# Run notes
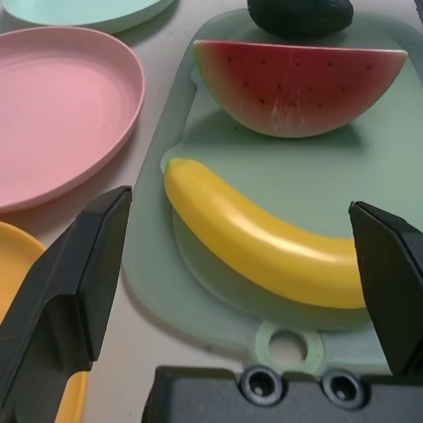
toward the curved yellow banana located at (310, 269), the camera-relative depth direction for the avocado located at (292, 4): closer
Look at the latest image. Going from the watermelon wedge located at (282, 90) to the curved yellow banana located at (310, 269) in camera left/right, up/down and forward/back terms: 0.002 m right, 0.105 m down and 0.063 m back.
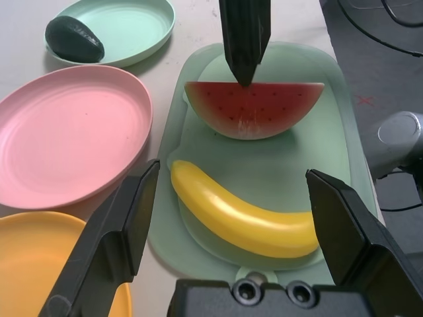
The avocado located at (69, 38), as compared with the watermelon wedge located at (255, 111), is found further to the left in the image.
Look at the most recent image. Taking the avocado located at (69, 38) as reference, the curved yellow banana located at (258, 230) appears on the right side in the photo.
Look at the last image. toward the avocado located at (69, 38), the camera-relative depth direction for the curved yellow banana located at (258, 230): farther
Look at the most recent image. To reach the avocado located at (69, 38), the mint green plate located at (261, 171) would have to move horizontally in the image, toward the left.
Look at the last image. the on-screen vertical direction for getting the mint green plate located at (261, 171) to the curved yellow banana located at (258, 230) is down
